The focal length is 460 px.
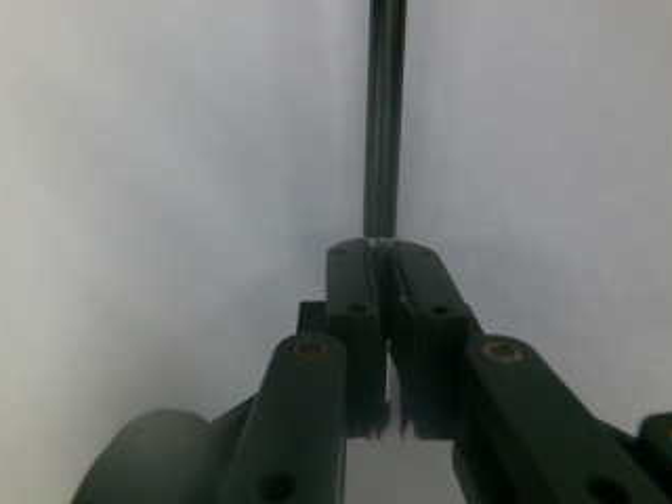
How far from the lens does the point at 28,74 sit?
0.377 ft

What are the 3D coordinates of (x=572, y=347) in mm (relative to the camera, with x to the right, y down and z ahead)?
(59, 24, 113)

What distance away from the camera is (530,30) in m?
0.103

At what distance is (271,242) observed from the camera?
0.380 feet

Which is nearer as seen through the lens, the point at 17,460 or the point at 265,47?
the point at 265,47

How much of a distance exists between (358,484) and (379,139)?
3.66 inches

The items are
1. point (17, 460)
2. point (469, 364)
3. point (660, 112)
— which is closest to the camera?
point (469, 364)

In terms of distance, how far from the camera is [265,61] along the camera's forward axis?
0.109 m

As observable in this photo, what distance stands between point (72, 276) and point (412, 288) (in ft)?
0.311

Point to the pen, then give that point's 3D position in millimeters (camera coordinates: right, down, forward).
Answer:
(383, 127), at (8, -22, 79)

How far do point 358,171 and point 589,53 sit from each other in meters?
0.059

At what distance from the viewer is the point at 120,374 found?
4.92 inches

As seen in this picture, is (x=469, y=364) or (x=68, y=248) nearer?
(x=469, y=364)

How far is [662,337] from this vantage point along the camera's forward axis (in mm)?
110

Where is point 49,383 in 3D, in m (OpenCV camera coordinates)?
(-0.080, 0.037, 0.127)

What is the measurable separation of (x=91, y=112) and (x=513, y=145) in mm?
105

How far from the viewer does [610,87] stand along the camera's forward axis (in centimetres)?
10.3

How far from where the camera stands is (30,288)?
0.406 feet
